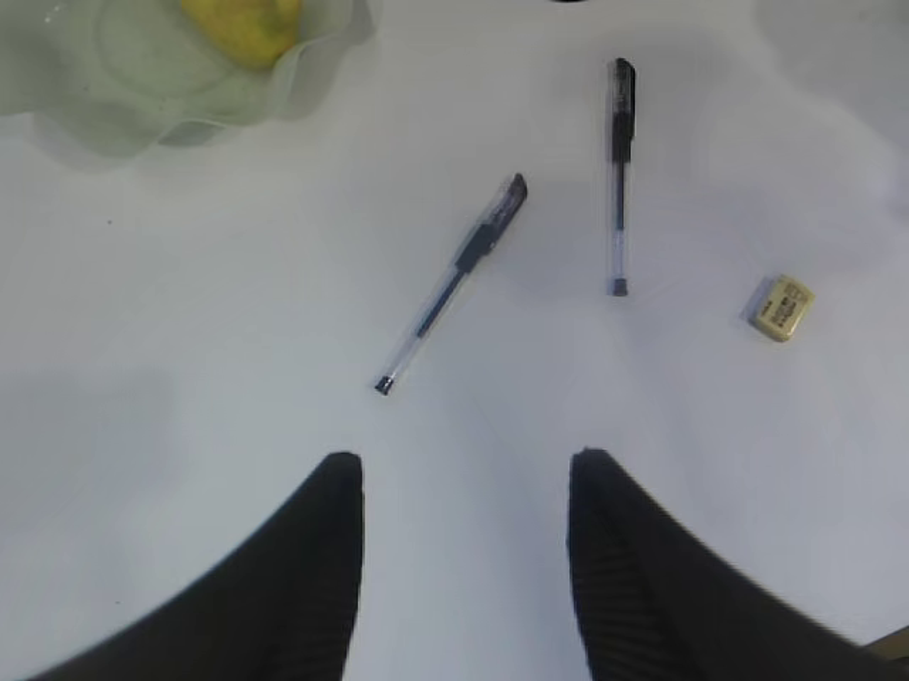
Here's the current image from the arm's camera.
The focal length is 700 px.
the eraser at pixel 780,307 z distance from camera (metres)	0.396
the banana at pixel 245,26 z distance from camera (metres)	0.376
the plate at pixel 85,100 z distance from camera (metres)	0.406
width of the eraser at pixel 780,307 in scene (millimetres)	22
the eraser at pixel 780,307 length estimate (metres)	0.037
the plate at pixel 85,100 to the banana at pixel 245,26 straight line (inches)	4.3
